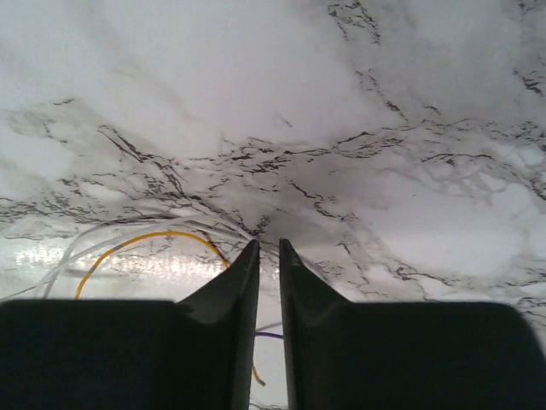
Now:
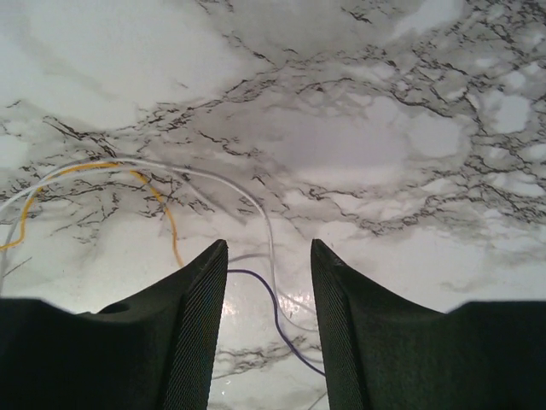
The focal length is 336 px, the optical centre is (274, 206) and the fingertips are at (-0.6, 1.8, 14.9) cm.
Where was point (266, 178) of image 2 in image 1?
[353, 248]
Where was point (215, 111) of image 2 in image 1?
[318, 162]
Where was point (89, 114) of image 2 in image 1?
[158, 134]
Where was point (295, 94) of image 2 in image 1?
[420, 161]
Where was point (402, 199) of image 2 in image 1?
[494, 295]
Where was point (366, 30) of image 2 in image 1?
[532, 103]
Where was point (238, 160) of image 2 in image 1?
[328, 222]
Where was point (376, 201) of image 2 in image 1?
[466, 291]
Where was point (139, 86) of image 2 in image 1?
[231, 112]
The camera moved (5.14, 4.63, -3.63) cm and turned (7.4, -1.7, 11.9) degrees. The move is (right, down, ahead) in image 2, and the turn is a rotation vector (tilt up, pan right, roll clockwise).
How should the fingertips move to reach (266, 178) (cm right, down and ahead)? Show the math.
Match in image 1: (353, 248)
Lens distortion: small
Corrected for the turn = (353, 248) rotated by (-7.4, 1.7, -11.9) degrees = (377, 274)
Parallax in x = 377 - 266 = 111 px
Pixels from centre = 377 - 274 = 103 px
Depth = (focal length × move right - pixels from centre × move ahead) / parallax = (336 × 5.14 - 103 × (-3.63)) / 111 = (1727.04 - (-373.89)) / 111 = 2100.93 / 111 = 18.9 cm
Right of the camera = (x - centre x) × depth / focal length = (266 - 274) × 18.9 / 336 = -0.4 cm
Down from the camera = (y - centre y) × depth / focal length = (178 - 206) × 18.9 / 336 = -1.6 cm
Offset = (right, down, depth) - fingertips = (-0.4, -1.6, 18.9) - (-0.6, 1.8, 14.9) = (0.2, -3.4, 4.0) cm
Between the fingers? no
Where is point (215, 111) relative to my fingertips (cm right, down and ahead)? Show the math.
Match in image 1: (318, 162)
Lens distortion: small
Corrected for the turn = (318, 162) rotated by (-7.4, 1.7, -11.9) degrees = (322, 196)
Parallax in x = 322 - 215 = 107 px
Pixels from centre = 322 - 274 = 48 px
Depth = (focal length × move right - pixels from centre × move ahead) / parallax = (336 × 5.14 - 48 × (-3.63)) / 107 = (1727.04 - (-174.24)) / 107 = 1901.28 / 107 = 17.8 cm
Right of the camera = (x - centre x) × depth / focal length = (215 - 274) × 17.8 / 336 = -3.1 cm
Down from the camera = (y - centre y) × depth / focal length = (111 - 206) × 17.8 / 336 = -5.0 cm
Offset = (right, down, depth) - fingertips = (-3.1, -5.0, 17.8) - (-0.6, 1.8, 14.9) = (-2.5, -6.8, 2.9) cm
Between the fingers? no
